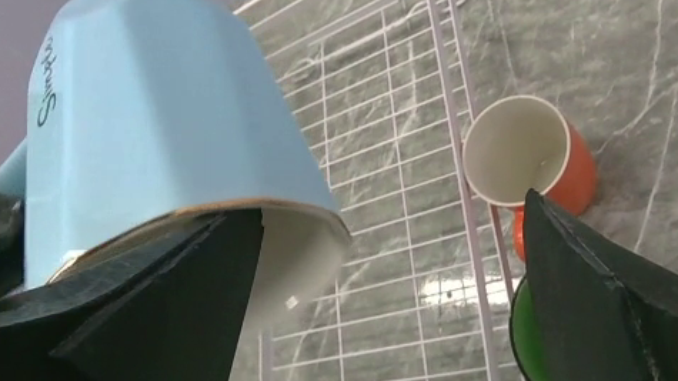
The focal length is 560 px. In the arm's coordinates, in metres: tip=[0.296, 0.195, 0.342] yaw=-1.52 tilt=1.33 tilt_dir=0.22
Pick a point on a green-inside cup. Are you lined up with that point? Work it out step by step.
Green-inside cup: pixel (523, 326)
Where the gripper would land if lowered straight down: (668, 314)
Error right in the picture: about -0.065 m
Error up in the picture: about -0.013 m
Picture right, in the arm's axes = (cos(yaw), sin(yaw)) = (cos(-1.52), sin(-1.52)) = (0.051, -0.999)
Picture up, in the arm's axes = (-sin(yaw), cos(yaw)) = (0.999, 0.051)
Move = error right * picture right + error up * picture up = -0.065 * (0.051, -0.999) + (-0.013) * (0.999, 0.051) = (-0.016, 0.064) m
Target = tip + move = (0.296, 0.195) + (-0.016, 0.064) = (0.280, 0.259) m
Distance to move = sqrt((-0.016)^2 + 0.064^2) = 0.066 m
Lined up (within 0.02 m)? 0.066 >= 0.02, so no
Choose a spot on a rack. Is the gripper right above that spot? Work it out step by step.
Rack: pixel (406, 344)
Where the gripper would land if lowered straight down: (668, 314)
Error right in the picture: about -0.223 m
Error up in the picture: about -0.016 m
Picture right, in the arm's axes = (cos(yaw), sin(yaw)) = (cos(-1.52), sin(-1.52)) = (0.051, -0.999)
Picture up, in the arm's axes = (-sin(yaw), cos(yaw)) = (0.999, 0.051)
Move = error right * picture right + error up * picture up = -0.223 * (0.051, -0.999) + (-0.016) * (0.999, 0.051) = (-0.027, 0.222) m
Target = tip + move = (0.296, 0.195) + (-0.027, 0.222) = (0.269, 0.417) m
Distance to move = sqrt((-0.027)^2 + 0.222^2) = 0.224 m
Lined up (within 0.02 m)? 0.224 >= 0.02, so no
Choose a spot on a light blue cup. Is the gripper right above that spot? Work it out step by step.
Light blue cup: pixel (162, 123)
Where the gripper would land if lowered straight down: (668, 314)
Error right in the picture: about -0.041 m
Error up in the picture: about 0.018 m
Picture right, in the arm's axes = (cos(yaw), sin(yaw)) = (cos(-1.52), sin(-1.52)) = (0.051, -0.999)
Picture up, in the arm's axes = (-sin(yaw), cos(yaw)) = (0.999, 0.051)
Move = error right * picture right + error up * picture up = -0.041 * (0.051, -0.999) + 0.018 * (0.999, 0.051) = (0.016, 0.042) m
Target = tip + move = (0.296, 0.195) + (0.016, 0.042) = (0.312, 0.237) m
Distance to move = sqrt(0.016^2 + 0.042^2) = 0.045 m
Lined up (within 0.02 m)? 0.045 >= 0.02, so no
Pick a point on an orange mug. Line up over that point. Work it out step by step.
Orange mug: pixel (523, 147)
Where the gripper would land if lowered straight down: (668, 314)
Error right in the picture: about -0.078 m
Error up in the picture: about 0.127 m
Picture right, in the arm's axes = (cos(yaw), sin(yaw)) = (cos(-1.52), sin(-1.52)) = (0.051, -0.999)
Picture up, in the arm's axes = (-sin(yaw), cos(yaw)) = (0.999, 0.051)
Move = error right * picture right + error up * picture up = -0.078 * (0.051, -0.999) + 0.127 * (0.999, 0.051) = (0.123, 0.084) m
Target = tip + move = (0.296, 0.195) + (0.123, 0.084) = (0.419, 0.279) m
Distance to move = sqrt(0.123^2 + 0.084^2) = 0.149 m
Lined up to begin with (within 0.02 m)? 0.149 >= 0.02, so no
